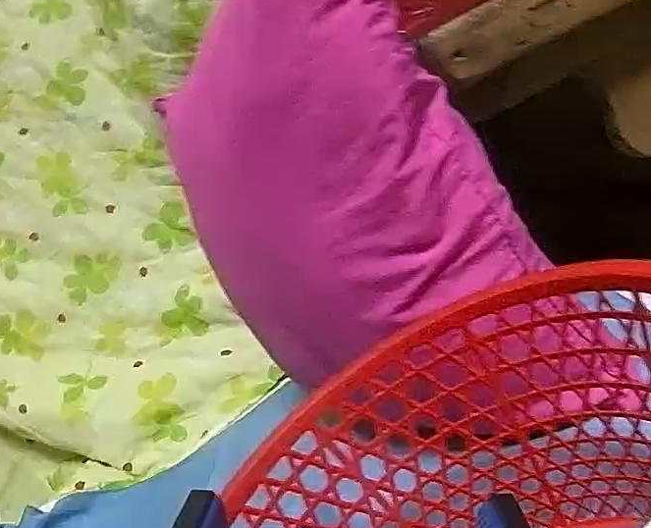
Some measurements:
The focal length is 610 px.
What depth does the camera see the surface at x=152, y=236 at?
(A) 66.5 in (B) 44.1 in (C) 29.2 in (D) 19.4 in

B

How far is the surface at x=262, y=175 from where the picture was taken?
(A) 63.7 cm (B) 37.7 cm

B

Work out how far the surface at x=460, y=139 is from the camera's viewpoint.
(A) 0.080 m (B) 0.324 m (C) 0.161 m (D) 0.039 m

B

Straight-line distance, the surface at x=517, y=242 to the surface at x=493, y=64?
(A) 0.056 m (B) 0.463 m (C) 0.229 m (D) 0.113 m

D

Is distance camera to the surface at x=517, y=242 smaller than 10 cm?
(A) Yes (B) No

B

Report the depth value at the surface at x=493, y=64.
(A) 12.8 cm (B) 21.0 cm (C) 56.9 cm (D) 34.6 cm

D

